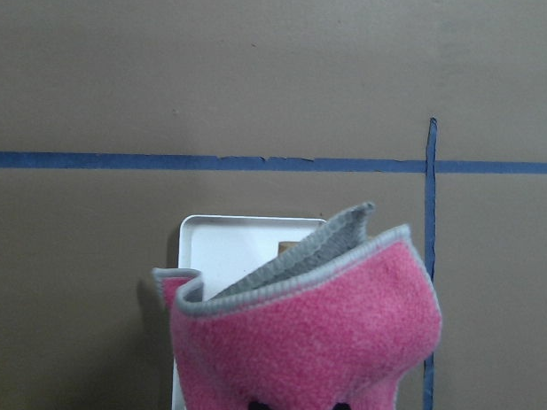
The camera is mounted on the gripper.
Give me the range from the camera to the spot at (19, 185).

24.7 cm

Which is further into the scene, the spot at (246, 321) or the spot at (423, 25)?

the spot at (423, 25)

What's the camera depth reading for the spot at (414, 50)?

31.7 cm

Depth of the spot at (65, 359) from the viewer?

25.6 cm

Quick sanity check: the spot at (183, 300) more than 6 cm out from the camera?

yes

